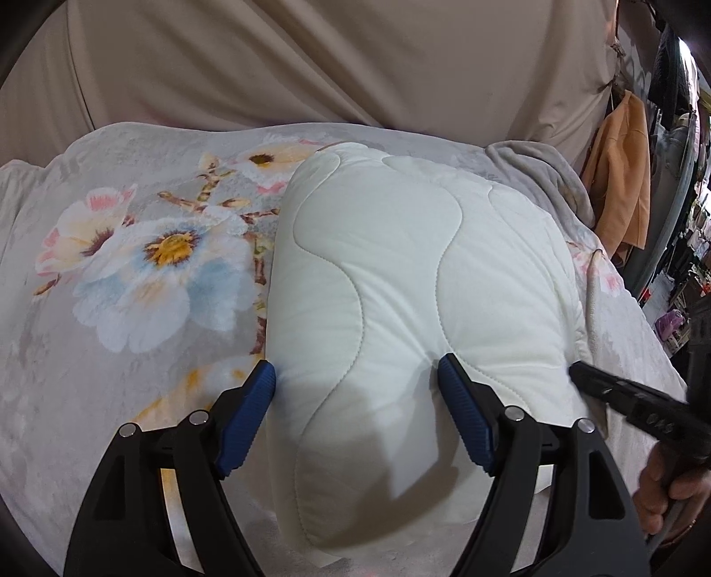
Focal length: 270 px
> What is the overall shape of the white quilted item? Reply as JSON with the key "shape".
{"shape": "rounded rectangle"}
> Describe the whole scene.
A puffy white quilted item lies on a grey blanket printed with flowers, with beige fabric draped behind it. Black gripper jaws with blue pads reach in from the bottom, and a hand is partly visible at the right near another black device. Clothes, including a tan one, hang in the background on the right.
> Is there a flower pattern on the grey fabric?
Yes, the grey fabric has large flowers printed on it.
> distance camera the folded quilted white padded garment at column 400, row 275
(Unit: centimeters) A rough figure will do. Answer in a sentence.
Looking through the camera, the folded quilted white padded garment at column 400, row 275 is about 13 centimetres away.
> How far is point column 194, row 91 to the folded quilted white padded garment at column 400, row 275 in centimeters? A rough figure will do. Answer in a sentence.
As the crow flies, point column 194, row 91 to the folded quilted white padded garment at column 400, row 275 is 48 centimetres.
